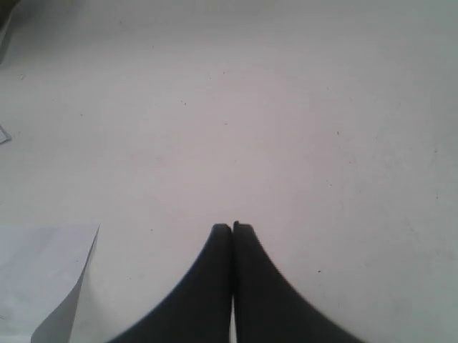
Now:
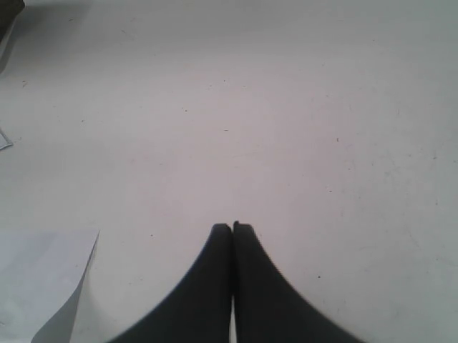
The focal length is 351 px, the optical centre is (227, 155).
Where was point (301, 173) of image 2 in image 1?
[301, 167]
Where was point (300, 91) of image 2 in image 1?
[300, 84]
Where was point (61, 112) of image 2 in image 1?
[59, 106]
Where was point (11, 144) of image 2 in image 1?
[10, 138]
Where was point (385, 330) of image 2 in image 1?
[384, 325]
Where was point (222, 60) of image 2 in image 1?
[221, 52]
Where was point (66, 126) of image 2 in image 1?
[64, 120]
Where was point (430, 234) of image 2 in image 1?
[430, 229]
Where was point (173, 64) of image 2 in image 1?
[172, 57]
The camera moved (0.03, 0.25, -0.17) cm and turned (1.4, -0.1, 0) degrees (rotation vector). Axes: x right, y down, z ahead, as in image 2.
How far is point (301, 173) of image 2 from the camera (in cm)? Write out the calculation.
Match in image 1: (301, 167)
Lens distortion: small
Corrected for the turn = (301, 167) rotated by (-1.4, 0.1, 0) degrees = (302, 176)
Disparity in y = 176 - 173 = 3 px, too small to triangulate
Depth ~ 32.0 cm
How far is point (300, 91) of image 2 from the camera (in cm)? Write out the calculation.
Match in image 1: (300, 84)
Lens distortion: small
Corrected for the turn = (300, 84) rotated by (-1.4, 0.1, 0) degrees = (300, 93)
Disparity in y = 93 - 91 = 2 px, too small to triangulate
Depth ~ 41.7 cm
